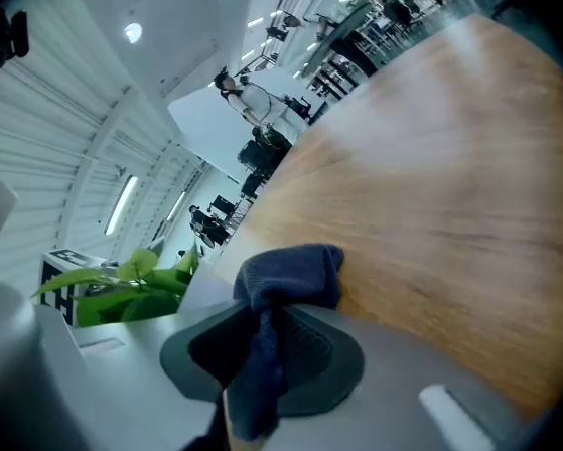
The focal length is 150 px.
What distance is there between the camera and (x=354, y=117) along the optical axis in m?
0.307

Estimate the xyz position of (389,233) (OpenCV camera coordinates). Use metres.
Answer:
(0.084, 0.006, 0.106)

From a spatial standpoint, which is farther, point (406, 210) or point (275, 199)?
point (275, 199)

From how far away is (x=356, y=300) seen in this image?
98 mm

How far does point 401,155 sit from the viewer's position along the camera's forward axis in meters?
0.135

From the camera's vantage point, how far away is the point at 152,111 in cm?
152.1

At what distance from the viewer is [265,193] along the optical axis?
72.8 cm

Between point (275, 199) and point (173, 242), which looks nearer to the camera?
point (275, 199)

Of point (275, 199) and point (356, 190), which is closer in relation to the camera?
point (356, 190)

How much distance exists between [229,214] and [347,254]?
10.604ft

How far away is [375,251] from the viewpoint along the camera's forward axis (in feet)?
0.357

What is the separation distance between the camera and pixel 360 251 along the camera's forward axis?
0.399ft

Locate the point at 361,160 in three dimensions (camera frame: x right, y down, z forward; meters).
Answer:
(0.115, -0.092, 0.197)

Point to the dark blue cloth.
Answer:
(286, 278)

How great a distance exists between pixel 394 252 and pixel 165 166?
4334 mm

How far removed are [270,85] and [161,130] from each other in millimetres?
3561

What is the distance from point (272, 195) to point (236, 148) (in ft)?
11.103

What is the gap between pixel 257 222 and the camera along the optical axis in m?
0.501
